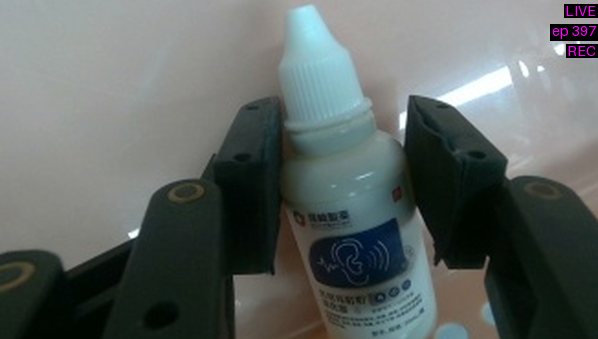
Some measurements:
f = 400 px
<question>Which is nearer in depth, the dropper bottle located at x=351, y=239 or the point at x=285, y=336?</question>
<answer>dropper bottle located at x=351, y=239</answer>
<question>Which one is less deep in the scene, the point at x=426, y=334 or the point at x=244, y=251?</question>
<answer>point at x=244, y=251</answer>
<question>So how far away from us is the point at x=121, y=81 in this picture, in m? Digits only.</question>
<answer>0.097</answer>
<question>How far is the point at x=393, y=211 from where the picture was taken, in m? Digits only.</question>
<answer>0.089</answer>
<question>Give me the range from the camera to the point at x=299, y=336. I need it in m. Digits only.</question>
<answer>0.129</answer>
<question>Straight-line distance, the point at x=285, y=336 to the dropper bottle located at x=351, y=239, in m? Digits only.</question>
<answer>0.057</answer>
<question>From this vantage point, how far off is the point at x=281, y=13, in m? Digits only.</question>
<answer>0.097</answer>
